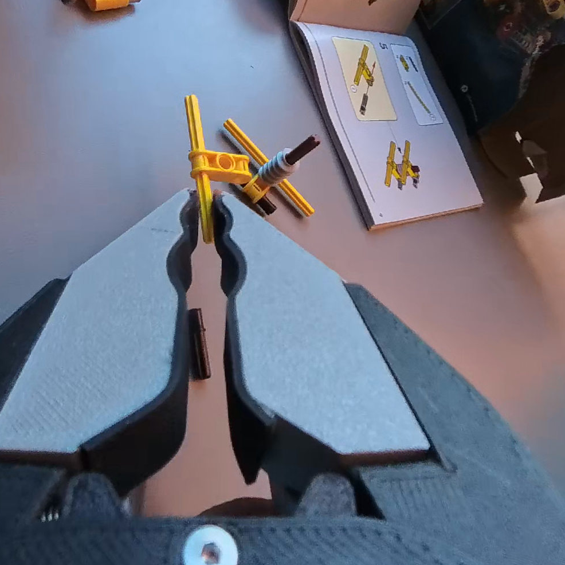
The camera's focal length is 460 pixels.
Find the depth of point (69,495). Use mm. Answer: I'd say 58 mm.
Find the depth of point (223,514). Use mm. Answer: I'd say 153 mm.
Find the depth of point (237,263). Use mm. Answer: I'd say 102 mm.
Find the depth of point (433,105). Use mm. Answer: I'd say 296 mm.
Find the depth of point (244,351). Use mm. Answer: I'd say 81 mm.
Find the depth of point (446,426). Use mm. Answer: I'd say 75 mm.
